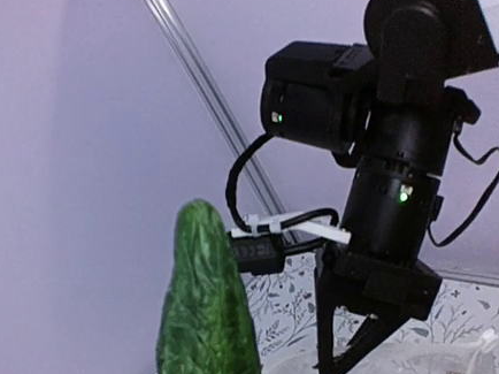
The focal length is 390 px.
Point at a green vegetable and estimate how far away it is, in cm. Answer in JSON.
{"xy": [208, 363], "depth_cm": 7.3}
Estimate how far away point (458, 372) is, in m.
0.232
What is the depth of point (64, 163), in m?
0.647
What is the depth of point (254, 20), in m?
0.607
